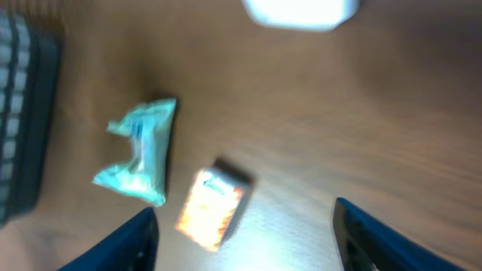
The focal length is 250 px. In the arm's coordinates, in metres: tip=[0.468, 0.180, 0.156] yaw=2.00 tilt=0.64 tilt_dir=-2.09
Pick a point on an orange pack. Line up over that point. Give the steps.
Orange pack: pixel (216, 194)
Spot straight below the gripper: (304, 181)
Offset right in the picture ≈ -0.084 m
Offset up in the picture ≈ -0.013 m
Picture right, in the arm's axes = (cos(yaw), sin(yaw)) = (cos(2.00), sin(2.00)) = (-0.416, 0.909)
Picture up, in the arm's axes = (-sin(yaw), cos(yaw)) = (-0.909, -0.416)
Move = offset right × picture right + offset up × picture up = -0.084 × (-0.416, 0.909) + (-0.013) × (-0.909, -0.416) = (0.047, -0.071) m
Target = tip + move = (0.468, 0.180) + (0.047, -0.071) = (0.515, 0.109) m
Length of the move = √(0.047² + (-0.071)²) = 0.085 m
Lined up before the move (within 0.02 m)? 0.085 ≥ 0.02, so no
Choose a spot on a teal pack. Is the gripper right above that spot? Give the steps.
Teal pack: pixel (134, 177)
Spot straight below the gripper: (304, 181)
Offset right in the picture ≈ -0.186 m
Offset up in the picture ≈ 0.000 m
Picture right, in the arm's axes = (cos(yaw), sin(yaw)) = (cos(2.00), sin(2.00)) = (-0.416, 0.909)
Picture up, in the arm's axes = (-sin(yaw), cos(yaw)) = (-0.909, -0.416)
Move = offset right × picture right + offset up × picture up = -0.186 × (-0.416, 0.909) + 0.000 × (-0.909, -0.416) = (0.077, -0.169) m
Target = tip + move = (0.468, 0.180) + (0.077, -0.169) = (0.545, 0.011) m
Length of the move = √(0.077² + (-0.169)²) = 0.186 m
Lined up (within 0.02 m)? 0.186 ≥ 0.02, so no
